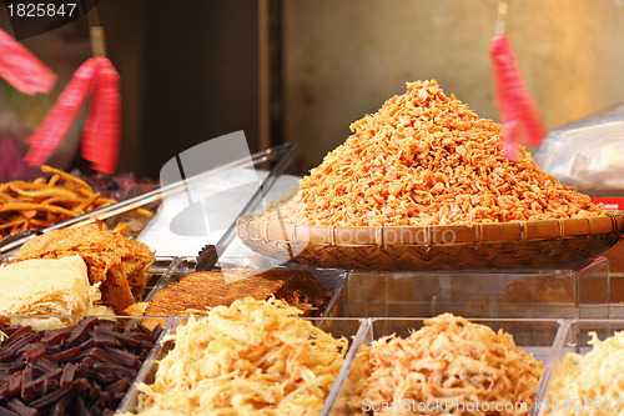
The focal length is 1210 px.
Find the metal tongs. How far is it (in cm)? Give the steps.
Location: (248, 208)
Endpoints: (199, 270), (295, 146)
Span in the image = sqrt((295 - 199)^2 + (270 - 146)^2) = 157 px
True span: about 20.0 cm
Depth = focal length * true span / span in the image = 1210 * 20.0 / 157 = 154.1 cm
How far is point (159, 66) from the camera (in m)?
1.925
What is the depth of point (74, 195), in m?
1.900
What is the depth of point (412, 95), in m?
1.422
